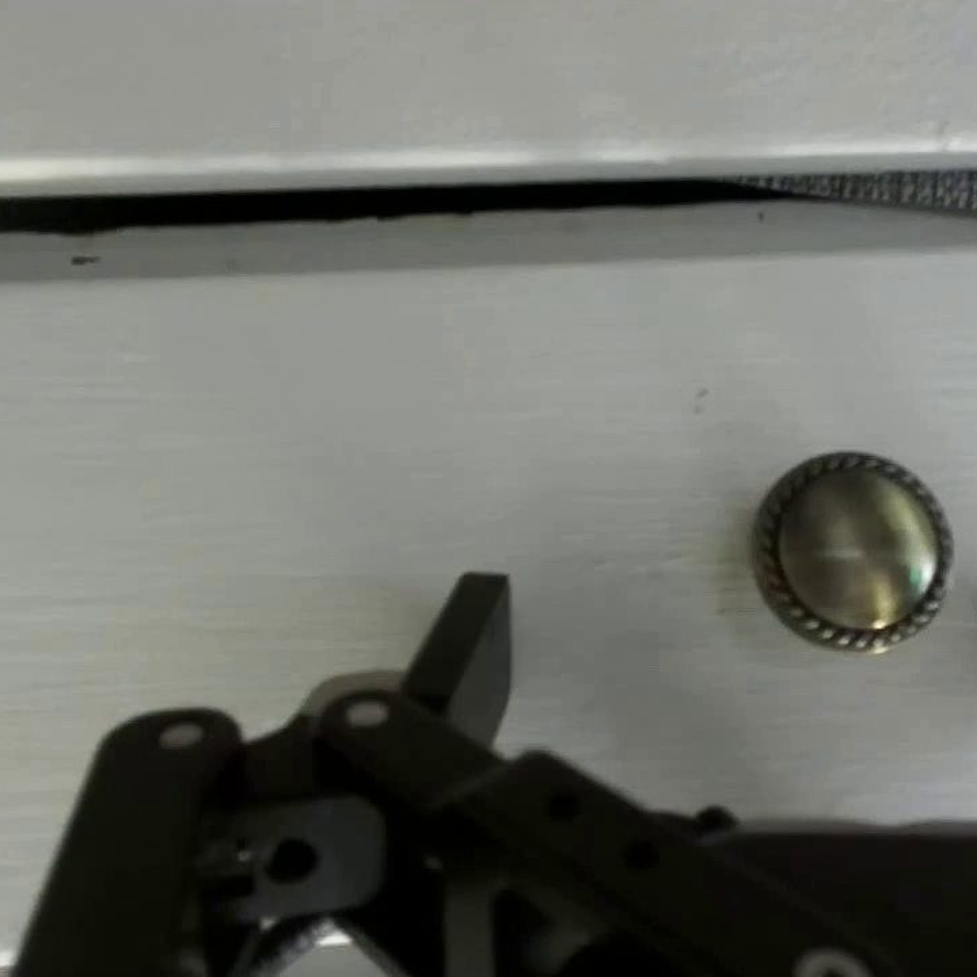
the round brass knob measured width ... 31 mm
